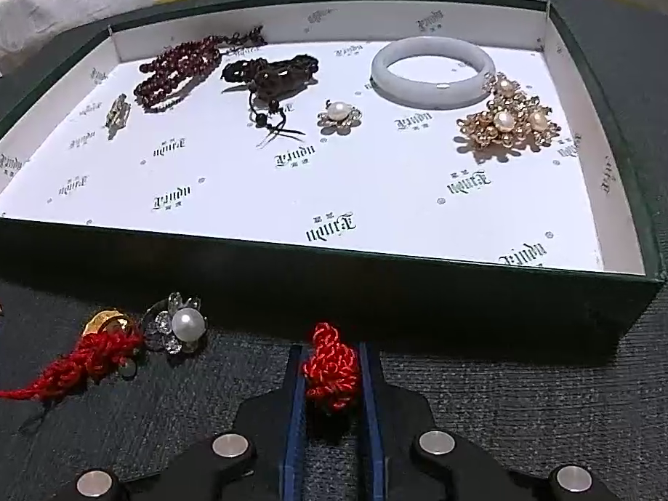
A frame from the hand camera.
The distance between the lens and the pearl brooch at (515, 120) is 17.7 centimetres.
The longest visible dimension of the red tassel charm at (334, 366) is 2.4 centimetres.
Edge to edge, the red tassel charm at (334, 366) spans 1.4 centimetres.
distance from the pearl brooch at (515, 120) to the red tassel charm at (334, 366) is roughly 13.4 centimetres
